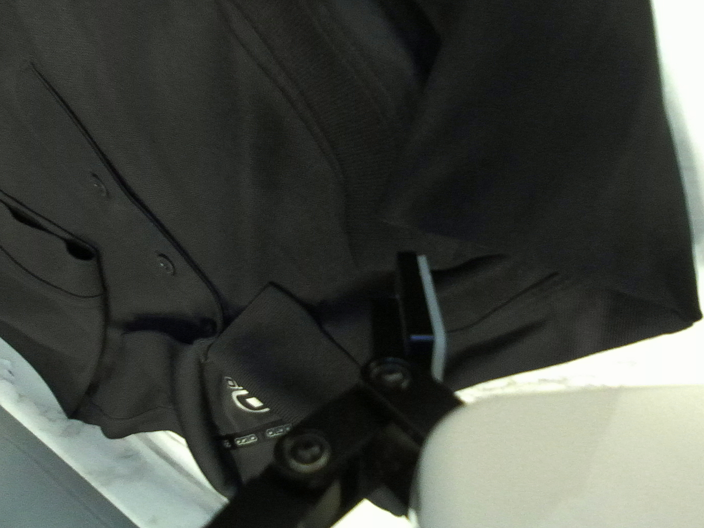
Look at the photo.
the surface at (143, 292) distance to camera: 29.9 cm
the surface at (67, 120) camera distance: 24.3 cm
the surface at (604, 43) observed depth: 14.3 cm
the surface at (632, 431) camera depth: 7.0 cm
